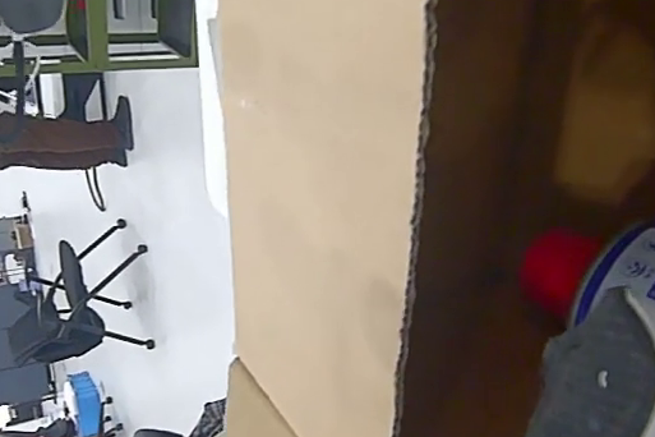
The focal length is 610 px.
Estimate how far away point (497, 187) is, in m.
0.28
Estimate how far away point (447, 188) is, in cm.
26.5
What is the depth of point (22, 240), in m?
4.48
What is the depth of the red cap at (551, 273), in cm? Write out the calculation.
Real span ≈ 3.3 cm
Edge pixels: (537, 302), (573, 229)
Span in the image = sqrt((573 - 537)^2 + (302 - 229)^2) = 81 px
Depth = focal length * real span / span in the image = 610 * 3.3 / 81 = 24.9 cm
